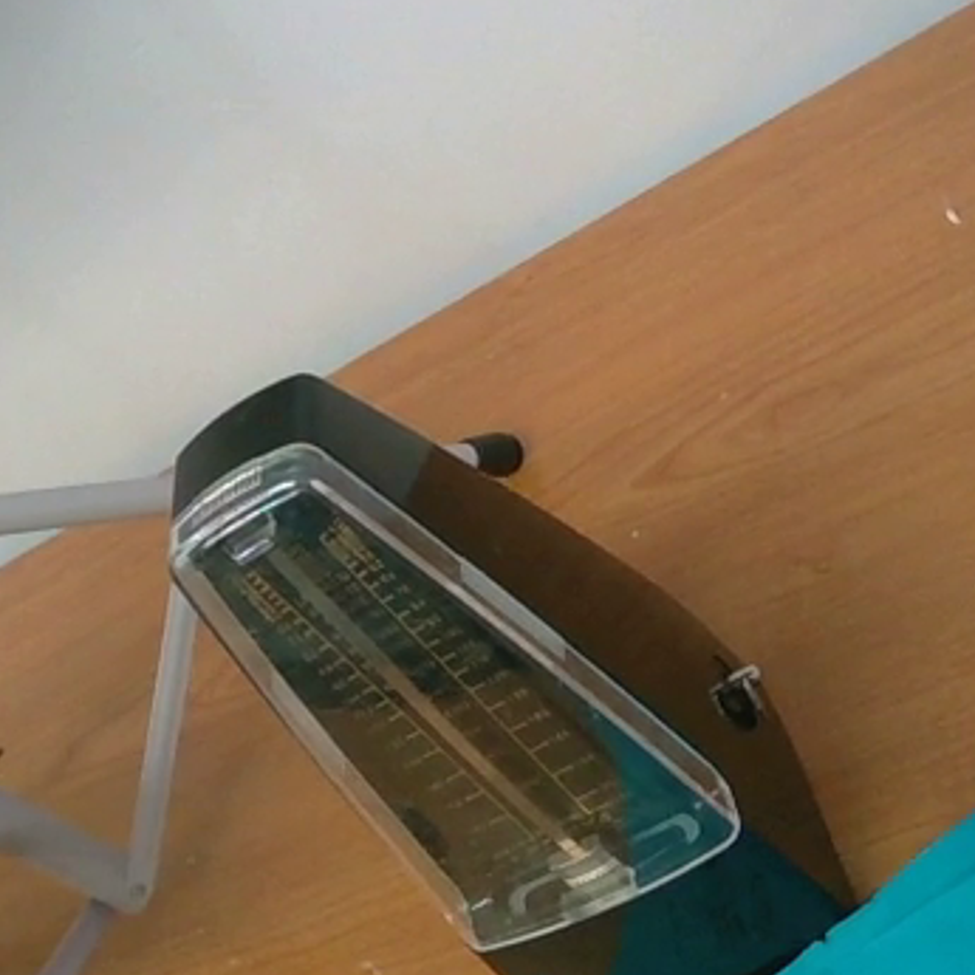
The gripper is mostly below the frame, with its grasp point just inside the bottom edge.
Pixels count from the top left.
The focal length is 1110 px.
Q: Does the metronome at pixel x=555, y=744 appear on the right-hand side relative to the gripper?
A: Yes.
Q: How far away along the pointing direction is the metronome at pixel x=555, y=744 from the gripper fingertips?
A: 133 mm.
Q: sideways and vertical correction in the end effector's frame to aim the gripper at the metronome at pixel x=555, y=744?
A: 17 mm to the right and 75 mm down.
